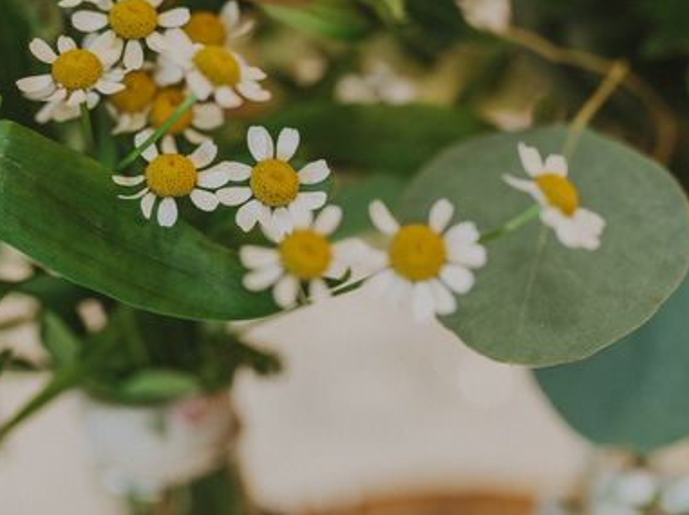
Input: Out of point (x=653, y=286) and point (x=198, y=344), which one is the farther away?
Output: point (x=198, y=344)
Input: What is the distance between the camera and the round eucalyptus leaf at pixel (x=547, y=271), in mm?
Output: 381mm
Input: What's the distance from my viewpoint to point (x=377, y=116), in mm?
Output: 438mm
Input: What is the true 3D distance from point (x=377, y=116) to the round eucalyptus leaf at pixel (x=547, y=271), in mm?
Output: 70mm
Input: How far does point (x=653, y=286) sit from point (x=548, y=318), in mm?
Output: 21mm
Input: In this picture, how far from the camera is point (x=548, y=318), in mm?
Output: 372mm
